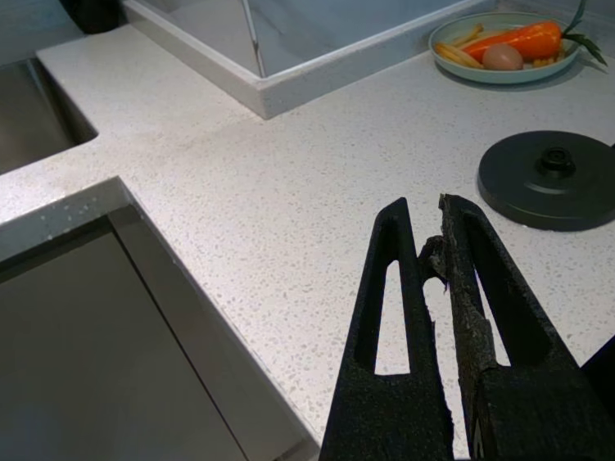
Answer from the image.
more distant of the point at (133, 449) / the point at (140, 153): the point at (133, 449)
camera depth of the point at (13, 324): 65cm
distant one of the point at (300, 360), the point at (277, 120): the point at (277, 120)
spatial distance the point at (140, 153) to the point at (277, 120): 16cm
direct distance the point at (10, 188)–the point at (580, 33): 72cm
